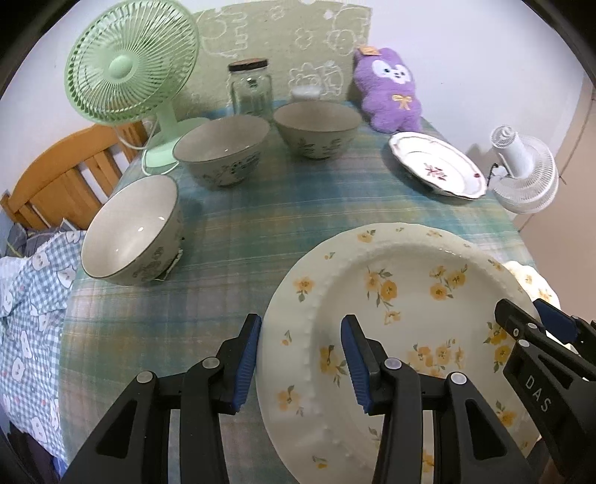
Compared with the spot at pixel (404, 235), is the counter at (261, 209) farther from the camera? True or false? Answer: true
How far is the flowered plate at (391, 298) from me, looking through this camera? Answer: 0.151 m
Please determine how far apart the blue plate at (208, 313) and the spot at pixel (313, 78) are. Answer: not in frame
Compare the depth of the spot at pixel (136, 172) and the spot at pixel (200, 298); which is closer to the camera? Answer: the spot at pixel (200, 298)
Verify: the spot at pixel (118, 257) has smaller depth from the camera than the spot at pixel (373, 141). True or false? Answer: true
